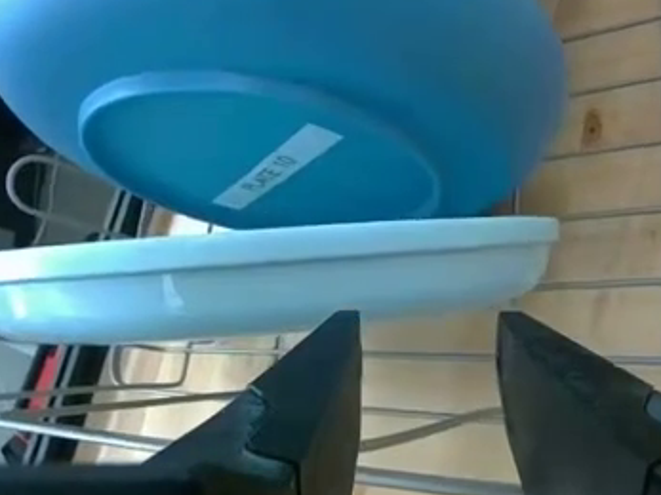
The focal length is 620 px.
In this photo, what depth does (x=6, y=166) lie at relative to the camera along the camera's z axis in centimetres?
218.0

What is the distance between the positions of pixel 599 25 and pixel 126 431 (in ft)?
1.08

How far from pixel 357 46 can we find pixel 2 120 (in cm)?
239.1

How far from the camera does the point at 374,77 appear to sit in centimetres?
15.0

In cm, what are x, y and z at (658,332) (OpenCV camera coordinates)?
(12.0, 3.1, 21.8)

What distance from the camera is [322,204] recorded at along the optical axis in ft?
0.71

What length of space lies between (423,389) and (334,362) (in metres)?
0.19

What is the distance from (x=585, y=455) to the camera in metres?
0.07

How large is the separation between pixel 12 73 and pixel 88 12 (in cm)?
4.2

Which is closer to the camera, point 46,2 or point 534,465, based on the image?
point 534,465

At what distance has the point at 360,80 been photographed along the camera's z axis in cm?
15.2

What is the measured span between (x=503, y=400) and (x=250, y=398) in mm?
46

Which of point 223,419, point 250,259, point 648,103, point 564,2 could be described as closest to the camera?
point 223,419

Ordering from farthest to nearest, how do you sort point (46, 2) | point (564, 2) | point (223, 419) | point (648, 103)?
point (564, 2), point (648, 103), point (46, 2), point (223, 419)

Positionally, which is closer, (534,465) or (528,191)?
(534,465)

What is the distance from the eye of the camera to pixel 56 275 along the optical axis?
13.1 centimetres

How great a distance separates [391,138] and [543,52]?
46 mm

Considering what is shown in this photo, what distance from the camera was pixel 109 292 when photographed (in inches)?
5.18

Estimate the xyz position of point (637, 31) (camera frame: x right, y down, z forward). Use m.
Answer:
(0.131, -0.093, 0.252)

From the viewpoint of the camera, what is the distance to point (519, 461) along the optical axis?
9.3 centimetres

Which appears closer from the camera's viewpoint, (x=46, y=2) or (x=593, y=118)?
(x=46, y=2)

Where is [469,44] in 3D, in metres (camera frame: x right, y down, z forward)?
(0.034, -0.049, 0.147)

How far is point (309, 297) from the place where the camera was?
132 millimetres
